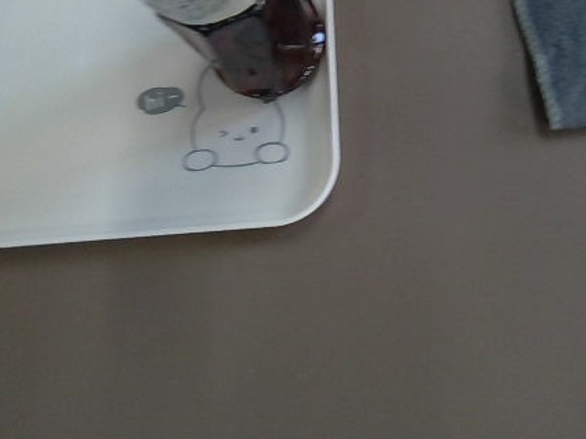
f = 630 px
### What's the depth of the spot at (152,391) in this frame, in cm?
36.0 cm

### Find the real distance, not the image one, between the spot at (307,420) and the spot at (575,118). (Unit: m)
0.208 m

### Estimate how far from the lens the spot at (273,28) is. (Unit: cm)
30.5 cm

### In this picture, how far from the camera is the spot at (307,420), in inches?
13.1 in

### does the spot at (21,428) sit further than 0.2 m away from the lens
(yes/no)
Yes

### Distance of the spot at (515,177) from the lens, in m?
0.318 m

